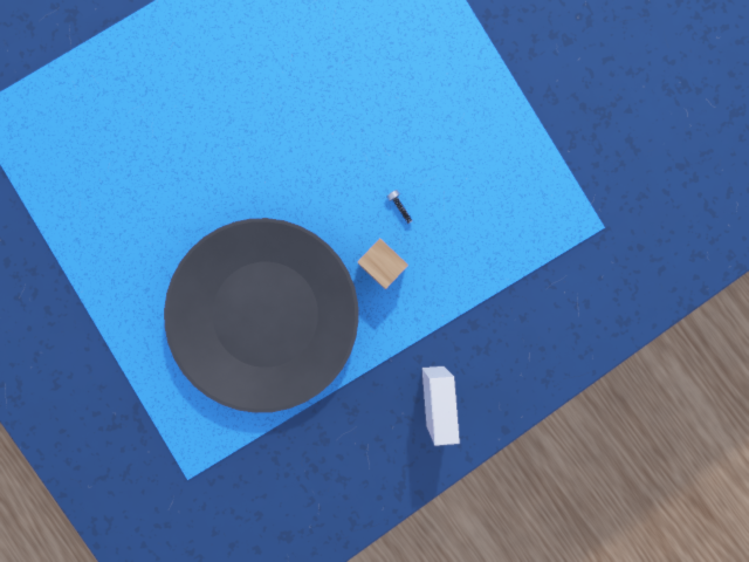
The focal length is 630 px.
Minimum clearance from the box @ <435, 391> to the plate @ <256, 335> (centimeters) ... 5.9 centimetres
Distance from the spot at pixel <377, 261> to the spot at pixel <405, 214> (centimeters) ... 5.6 centimetres
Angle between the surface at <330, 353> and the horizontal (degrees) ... 32°
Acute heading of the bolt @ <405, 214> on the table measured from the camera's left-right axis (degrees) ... 57°
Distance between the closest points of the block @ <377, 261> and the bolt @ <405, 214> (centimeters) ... 2.6 centimetres
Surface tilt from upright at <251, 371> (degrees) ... 63°
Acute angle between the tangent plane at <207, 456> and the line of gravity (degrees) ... 90°
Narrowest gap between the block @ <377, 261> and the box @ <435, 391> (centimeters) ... 7.2 centimetres
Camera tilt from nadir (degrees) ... 1°
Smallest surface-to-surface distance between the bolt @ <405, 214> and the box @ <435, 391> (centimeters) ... 11.9 centimetres
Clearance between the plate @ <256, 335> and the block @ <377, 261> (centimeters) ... 1.0 centimetres
